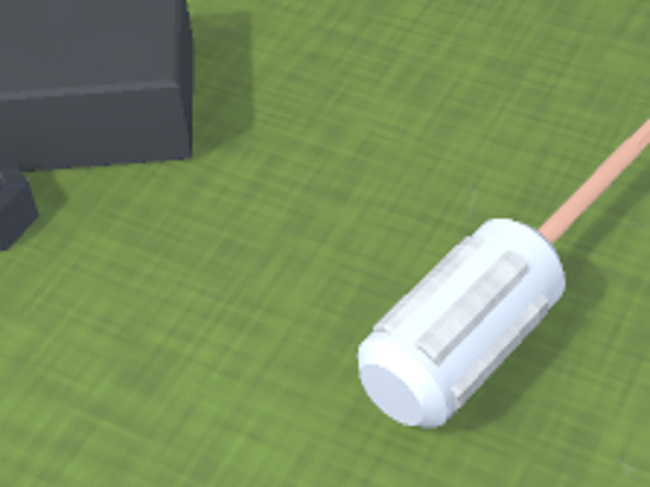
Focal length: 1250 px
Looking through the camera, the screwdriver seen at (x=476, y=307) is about 0.216 metres away.
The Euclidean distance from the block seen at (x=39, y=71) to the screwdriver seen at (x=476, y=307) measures 0.108 metres.
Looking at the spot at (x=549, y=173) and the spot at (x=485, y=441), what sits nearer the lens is the spot at (x=485, y=441).
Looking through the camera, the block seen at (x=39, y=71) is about 0.264 metres away.
